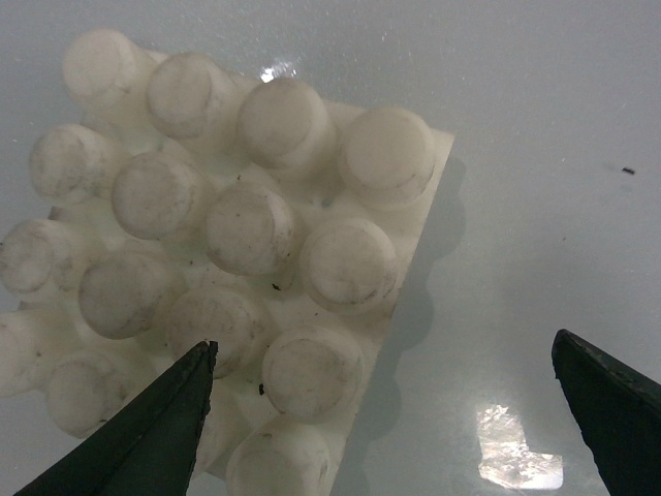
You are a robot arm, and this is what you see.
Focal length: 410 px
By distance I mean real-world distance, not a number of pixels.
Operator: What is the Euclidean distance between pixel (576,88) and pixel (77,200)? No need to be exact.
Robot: approx. 16 cm
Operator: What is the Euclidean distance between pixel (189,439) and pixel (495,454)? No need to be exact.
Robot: approx. 10 cm
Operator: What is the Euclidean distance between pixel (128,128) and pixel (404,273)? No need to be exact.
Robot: approx. 10 cm
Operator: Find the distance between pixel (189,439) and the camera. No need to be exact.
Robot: approx. 9 cm
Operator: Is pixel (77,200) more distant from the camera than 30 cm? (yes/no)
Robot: no
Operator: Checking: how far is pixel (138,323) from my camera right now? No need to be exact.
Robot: approx. 12 cm
